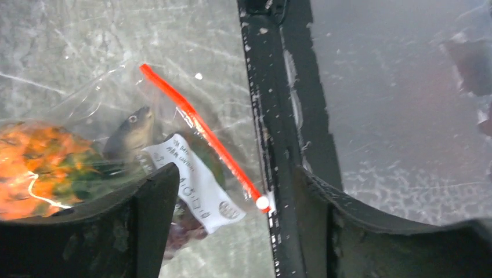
Q: Relative to the hand, does the orange zipper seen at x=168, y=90 fall on the left or right? Answer in a sentence.
A: Pretty sure it's left.
Q: How far in front of the tool tip does the orange zipper sit along the gripper's pointing direction, ignoring sideways offset? Tell me briefly.
A: Approx. 0.197 metres.
